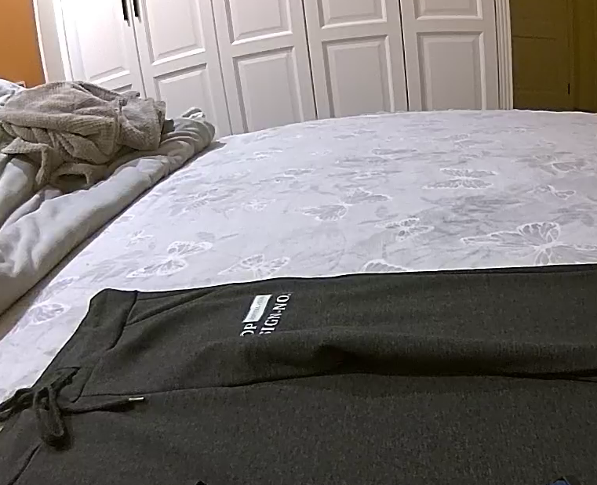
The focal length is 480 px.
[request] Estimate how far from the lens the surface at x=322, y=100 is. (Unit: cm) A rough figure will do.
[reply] 215 cm from the camera.
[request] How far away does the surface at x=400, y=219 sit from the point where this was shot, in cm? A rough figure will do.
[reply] 60 cm, roughly.
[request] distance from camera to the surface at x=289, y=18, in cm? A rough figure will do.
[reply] 202 cm from the camera.
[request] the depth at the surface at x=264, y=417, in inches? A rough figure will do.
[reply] Around 12 in.
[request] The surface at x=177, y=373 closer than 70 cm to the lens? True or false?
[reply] True.
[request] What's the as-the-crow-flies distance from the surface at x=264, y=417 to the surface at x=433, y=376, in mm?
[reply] Around 116 mm.
